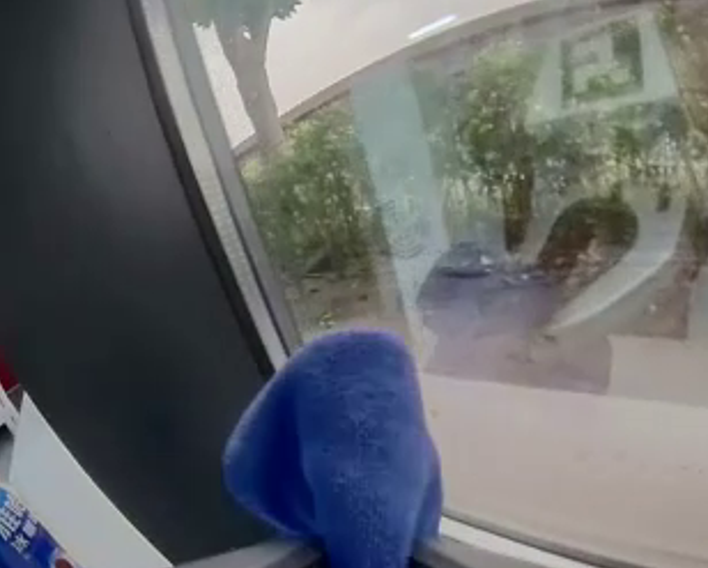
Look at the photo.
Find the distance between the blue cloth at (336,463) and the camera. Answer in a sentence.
Along the camera's viewing axis, the blue cloth at (336,463) is 86 mm out.
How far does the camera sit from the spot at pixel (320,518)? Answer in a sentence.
The depth at the spot at pixel (320,518) is 81 mm.
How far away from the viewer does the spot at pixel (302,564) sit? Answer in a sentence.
The spot at pixel (302,564) is at a depth of 69 mm.
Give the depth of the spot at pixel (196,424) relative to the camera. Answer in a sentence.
As far as I can tell, the spot at pixel (196,424) is 173 mm from the camera.
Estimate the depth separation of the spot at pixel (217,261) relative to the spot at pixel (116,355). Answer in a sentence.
The additional distance from the camera to the spot at pixel (217,261), beyond the spot at pixel (116,355), is 39 mm.
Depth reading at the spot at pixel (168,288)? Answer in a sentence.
As far as I can tell, the spot at pixel (168,288) is 167 mm from the camera.
